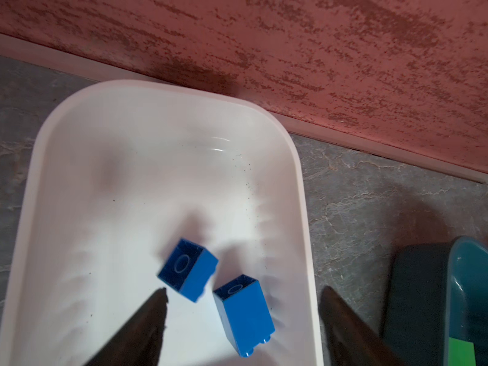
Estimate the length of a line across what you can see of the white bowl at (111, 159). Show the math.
Actual size ≈ 16.3 cm
Opposite edges: (19, 222), (307, 222)
Apparent size = 307 − 19 = 288 px
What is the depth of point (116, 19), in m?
0.166
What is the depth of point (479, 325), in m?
0.267
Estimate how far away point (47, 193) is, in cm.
10.8
